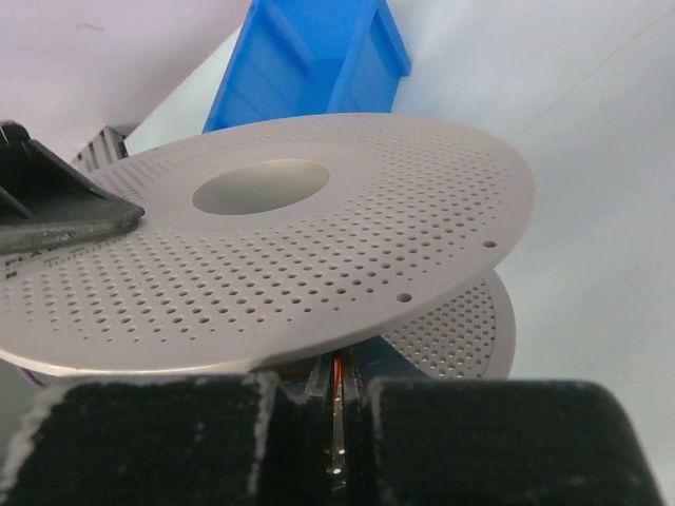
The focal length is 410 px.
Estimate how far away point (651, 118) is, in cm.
34.1
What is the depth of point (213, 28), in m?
0.649
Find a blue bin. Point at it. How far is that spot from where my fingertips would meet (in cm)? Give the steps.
Where the fingertips would meet: at (339, 302), depth ≈ 14.9 cm
Blue bin: at (308, 57), depth ≈ 51.2 cm
Ahead = object depth − fingertip depth = 51.2 − 14.9 = 36.3 cm
Right of the fingertips ≈ -4.1 cm
Down from the fingertips ≈ -26.4 cm
Distance = √(ahead² + right² + down²) = √(36.3² + (-4.1)² + (-26.4)²) = 45.1 cm
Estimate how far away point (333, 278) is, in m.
0.100
